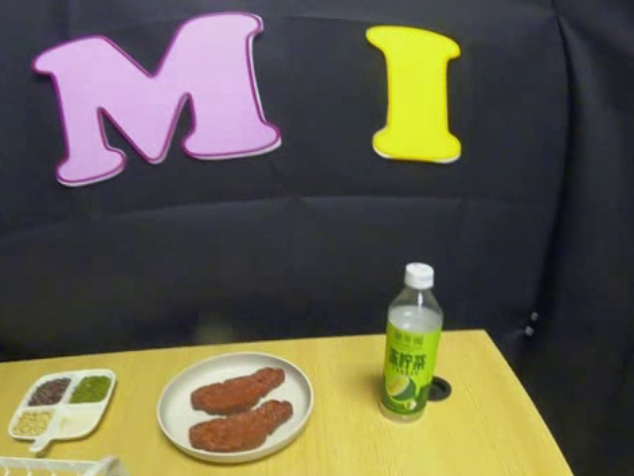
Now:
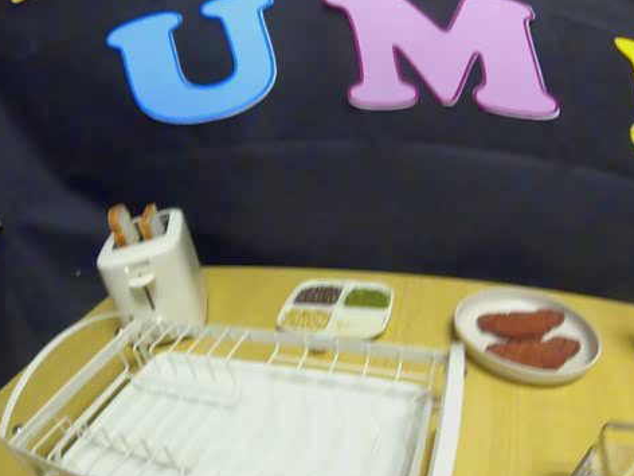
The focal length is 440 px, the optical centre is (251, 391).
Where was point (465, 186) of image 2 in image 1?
[180, 251]
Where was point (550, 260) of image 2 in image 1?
[292, 304]
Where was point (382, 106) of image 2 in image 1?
[89, 180]
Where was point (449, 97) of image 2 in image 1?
[156, 154]
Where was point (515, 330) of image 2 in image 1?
[224, 402]
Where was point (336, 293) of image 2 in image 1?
[64, 388]
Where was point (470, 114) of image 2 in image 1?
[184, 167]
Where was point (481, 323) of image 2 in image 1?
[192, 400]
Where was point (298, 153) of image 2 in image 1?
[19, 246]
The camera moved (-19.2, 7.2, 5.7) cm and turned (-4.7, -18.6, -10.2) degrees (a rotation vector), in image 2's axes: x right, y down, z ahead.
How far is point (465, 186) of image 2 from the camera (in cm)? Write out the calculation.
Match in image 1: (180, 251)
Lens distortion: too large to triangulate
Estimated depth ≈ 57.1 cm
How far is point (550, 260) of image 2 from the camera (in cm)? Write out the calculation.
Match in image 1: (292, 304)
Lens distortion: too large to triangulate
Estimated depth ≈ 60.1 cm
